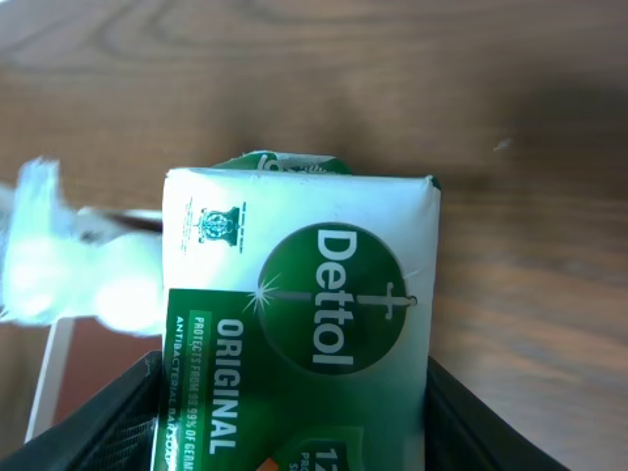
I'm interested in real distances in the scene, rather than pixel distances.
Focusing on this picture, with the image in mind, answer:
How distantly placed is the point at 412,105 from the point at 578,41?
8.8 centimetres

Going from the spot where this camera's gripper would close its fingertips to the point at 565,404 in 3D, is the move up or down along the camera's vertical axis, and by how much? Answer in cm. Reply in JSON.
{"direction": "down", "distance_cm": 4.4}

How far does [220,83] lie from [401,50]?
14.7 centimetres

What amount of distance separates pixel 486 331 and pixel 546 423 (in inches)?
1.87

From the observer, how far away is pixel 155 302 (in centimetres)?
16.4

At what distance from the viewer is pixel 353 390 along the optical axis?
0.076 meters

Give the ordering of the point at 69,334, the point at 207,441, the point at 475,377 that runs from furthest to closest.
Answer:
the point at 69,334, the point at 475,377, the point at 207,441

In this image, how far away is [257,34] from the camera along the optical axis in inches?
13.05

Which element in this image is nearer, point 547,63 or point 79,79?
point 547,63

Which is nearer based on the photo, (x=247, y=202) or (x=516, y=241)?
(x=247, y=202)

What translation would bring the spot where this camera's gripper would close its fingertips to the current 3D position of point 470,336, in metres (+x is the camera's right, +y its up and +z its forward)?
(0.088, -0.018, 0.132)

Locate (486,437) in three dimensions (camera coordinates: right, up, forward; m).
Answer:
(0.024, -0.029, 0.062)

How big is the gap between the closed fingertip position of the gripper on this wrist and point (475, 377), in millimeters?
160

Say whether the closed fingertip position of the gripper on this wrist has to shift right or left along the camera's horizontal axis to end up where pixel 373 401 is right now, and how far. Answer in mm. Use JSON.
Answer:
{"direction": "right", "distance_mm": 17}

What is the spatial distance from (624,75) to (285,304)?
9.14 inches

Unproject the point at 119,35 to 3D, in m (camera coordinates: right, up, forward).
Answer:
(-0.197, 0.202, 0.414)

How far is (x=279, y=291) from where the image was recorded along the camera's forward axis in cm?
7.7

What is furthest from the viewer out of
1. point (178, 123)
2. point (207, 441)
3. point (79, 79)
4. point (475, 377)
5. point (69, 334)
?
point (79, 79)

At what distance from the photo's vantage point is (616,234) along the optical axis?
20.8 centimetres

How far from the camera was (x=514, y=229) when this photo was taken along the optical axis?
0.228 metres

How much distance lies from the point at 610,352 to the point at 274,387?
7.51 inches

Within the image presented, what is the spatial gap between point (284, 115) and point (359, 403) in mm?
259

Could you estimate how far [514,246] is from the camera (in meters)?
0.226

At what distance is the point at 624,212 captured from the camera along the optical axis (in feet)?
0.684

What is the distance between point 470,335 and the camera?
0.745ft

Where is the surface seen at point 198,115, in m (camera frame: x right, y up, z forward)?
(-0.096, 0.099, 0.344)

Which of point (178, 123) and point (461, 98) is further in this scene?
point (178, 123)
